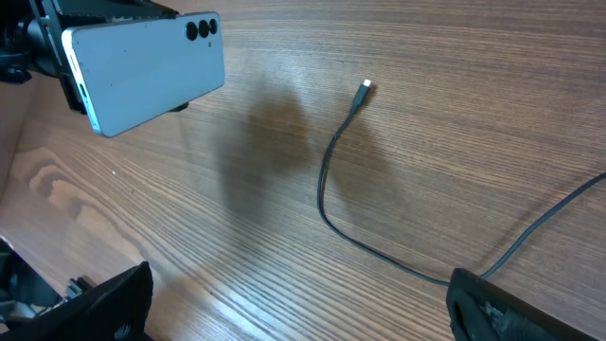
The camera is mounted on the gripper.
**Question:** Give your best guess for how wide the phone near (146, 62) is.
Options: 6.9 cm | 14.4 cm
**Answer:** 6.9 cm

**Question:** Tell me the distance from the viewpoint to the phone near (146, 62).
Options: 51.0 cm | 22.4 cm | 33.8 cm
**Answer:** 22.4 cm

